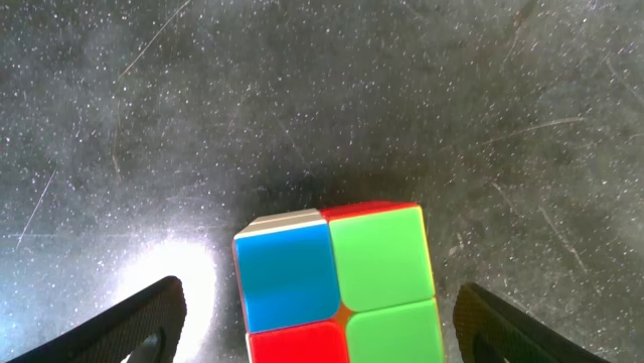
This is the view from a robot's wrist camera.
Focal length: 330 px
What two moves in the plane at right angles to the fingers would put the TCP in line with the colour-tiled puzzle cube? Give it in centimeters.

0.4 right and 1.5 up

